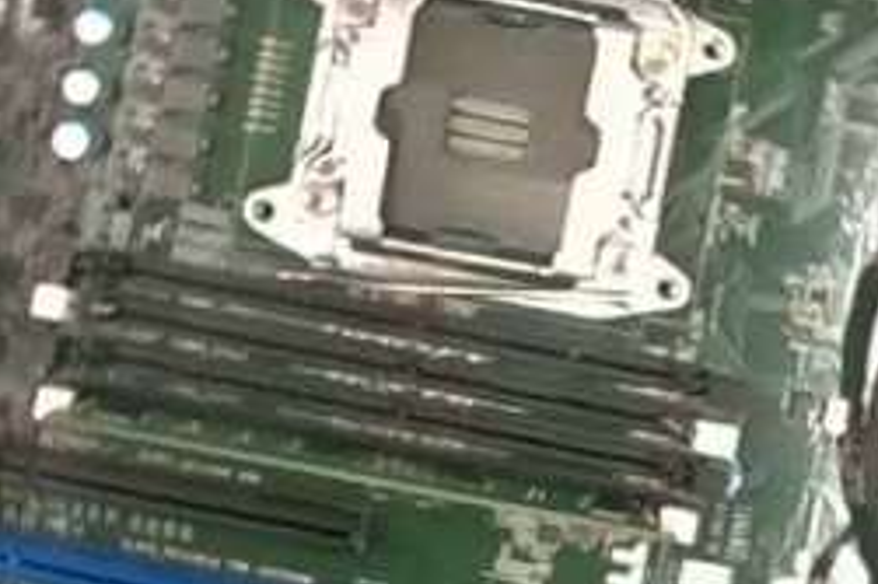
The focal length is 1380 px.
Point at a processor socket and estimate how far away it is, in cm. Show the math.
Position in the image: (487, 131)
Edge pixels: (309, 92), (670, 159)
Span in pixels = sqrt((670 - 309)^2 + (159 - 92)^2) = 367 px
Real span: about 8.3 cm
Depth = focal length * real span / span in pixels = 1380 * 8.3 / 367 = 31.2 cm
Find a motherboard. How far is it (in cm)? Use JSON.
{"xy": [372, 138], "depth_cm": 31.0}
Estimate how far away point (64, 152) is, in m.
0.309
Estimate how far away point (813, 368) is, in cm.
31.4
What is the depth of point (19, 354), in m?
0.315
